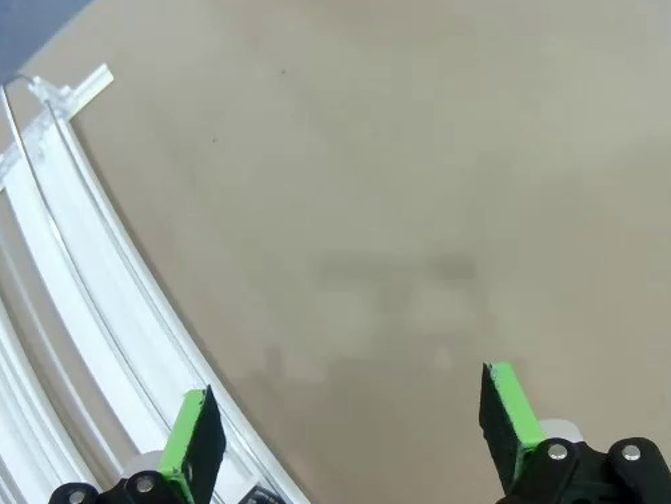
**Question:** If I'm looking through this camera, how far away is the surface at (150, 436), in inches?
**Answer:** 9.7 inches or so.

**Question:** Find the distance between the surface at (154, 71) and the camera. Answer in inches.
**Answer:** 10.9 inches.

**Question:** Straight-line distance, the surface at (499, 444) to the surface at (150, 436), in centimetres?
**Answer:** I'd say 20.6 centimetres.

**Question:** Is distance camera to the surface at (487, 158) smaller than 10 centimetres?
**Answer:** no

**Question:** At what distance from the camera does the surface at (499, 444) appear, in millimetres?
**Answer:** It's 113 millimetres away.

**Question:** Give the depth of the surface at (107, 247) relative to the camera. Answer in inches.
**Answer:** Estimated at 10.4 inches.

